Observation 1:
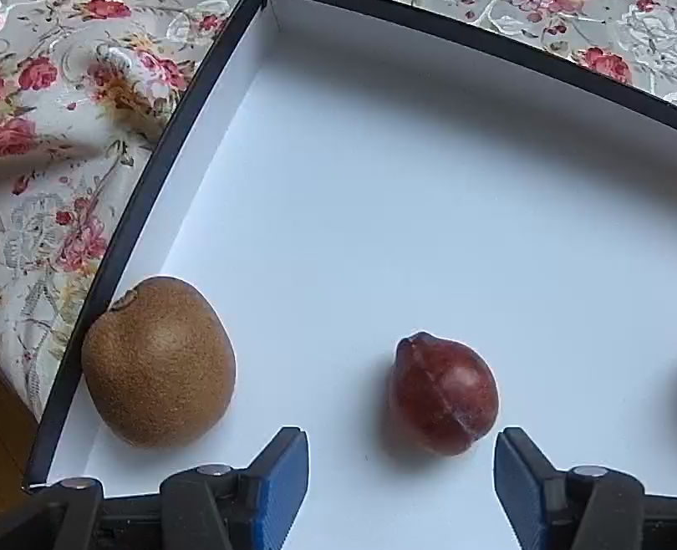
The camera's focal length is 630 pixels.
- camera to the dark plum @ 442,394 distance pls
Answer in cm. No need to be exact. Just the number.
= 19
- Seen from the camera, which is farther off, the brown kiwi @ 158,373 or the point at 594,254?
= point at 594,254
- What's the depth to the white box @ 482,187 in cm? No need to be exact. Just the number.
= 24
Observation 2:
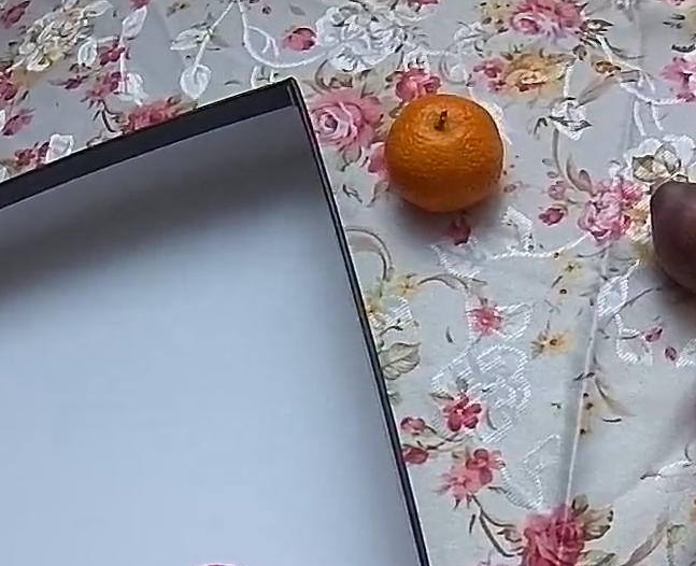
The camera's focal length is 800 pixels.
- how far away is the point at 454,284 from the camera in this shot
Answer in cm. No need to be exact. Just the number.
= 27
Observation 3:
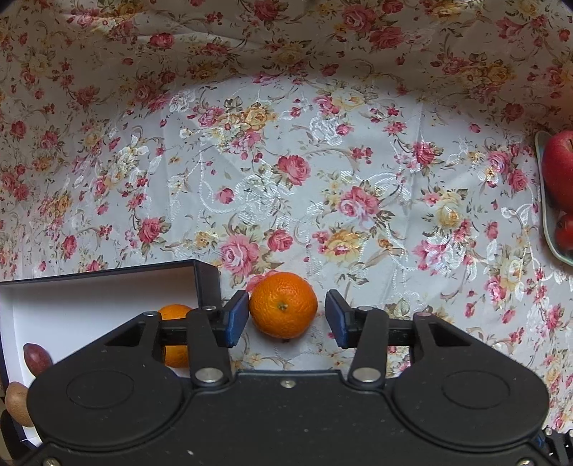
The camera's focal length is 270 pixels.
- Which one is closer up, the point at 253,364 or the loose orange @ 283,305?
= loose orange @ 283,305
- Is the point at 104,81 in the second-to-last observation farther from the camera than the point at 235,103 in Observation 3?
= yes
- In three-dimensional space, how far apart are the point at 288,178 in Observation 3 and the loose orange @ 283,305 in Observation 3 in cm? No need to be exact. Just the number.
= 10
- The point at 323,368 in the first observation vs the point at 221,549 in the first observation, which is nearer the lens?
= point at 221,549 in the first observation
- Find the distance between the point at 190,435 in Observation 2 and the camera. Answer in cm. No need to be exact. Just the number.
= 26
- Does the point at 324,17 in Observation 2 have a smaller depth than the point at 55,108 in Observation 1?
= no
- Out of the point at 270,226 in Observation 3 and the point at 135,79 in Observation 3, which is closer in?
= point at 270,226 in Observation 3
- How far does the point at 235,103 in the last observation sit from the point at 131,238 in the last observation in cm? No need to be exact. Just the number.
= 15
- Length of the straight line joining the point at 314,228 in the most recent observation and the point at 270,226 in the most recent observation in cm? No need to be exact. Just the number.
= 3
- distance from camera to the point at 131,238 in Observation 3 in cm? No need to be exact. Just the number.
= 20
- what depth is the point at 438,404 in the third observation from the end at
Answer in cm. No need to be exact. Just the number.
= 19
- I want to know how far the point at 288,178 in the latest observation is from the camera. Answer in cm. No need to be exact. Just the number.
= 20
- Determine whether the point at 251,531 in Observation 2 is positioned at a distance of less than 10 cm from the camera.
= no
